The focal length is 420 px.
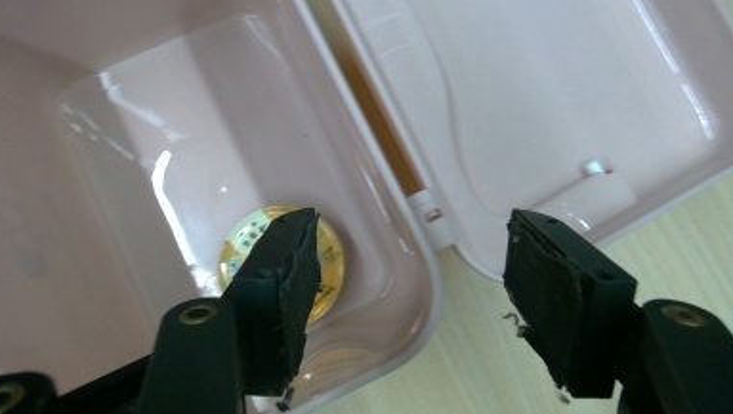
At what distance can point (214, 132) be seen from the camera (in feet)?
0.860

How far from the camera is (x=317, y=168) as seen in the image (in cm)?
26.1

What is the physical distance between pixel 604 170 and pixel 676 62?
68mm

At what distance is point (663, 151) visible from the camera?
0.581 feet

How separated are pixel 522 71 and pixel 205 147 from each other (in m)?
0.188

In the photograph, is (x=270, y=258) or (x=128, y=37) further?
(x=128, y=37)

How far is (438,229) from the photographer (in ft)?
0.428

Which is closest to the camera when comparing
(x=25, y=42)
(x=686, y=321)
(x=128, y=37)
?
(x=686, y=321)

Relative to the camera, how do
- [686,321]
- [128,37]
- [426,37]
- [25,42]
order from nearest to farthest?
[686,321]
[426,37]
[25,42]
[128,37]

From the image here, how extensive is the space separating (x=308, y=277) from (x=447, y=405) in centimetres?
20.2

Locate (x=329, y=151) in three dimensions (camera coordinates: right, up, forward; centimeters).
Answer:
(-2.3, 3.5, 26.3)

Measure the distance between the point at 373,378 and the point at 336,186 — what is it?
0.150m

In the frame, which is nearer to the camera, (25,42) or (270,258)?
(270,258)

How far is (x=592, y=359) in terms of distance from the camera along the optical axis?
7.0 cm

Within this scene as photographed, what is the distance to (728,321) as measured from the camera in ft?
0.852

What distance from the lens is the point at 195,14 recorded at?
255 mm

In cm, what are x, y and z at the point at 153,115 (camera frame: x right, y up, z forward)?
(-13.3, 5.7, 26.2)

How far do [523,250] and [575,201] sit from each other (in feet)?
0.305

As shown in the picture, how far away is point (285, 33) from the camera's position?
272 millimetres

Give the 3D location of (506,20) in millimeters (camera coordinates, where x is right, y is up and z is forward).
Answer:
(61, 82, 181)

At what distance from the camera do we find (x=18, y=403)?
53 millimetres

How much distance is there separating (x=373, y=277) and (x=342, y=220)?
0.131ft

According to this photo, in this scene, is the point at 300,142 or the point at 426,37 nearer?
the point at 426,37
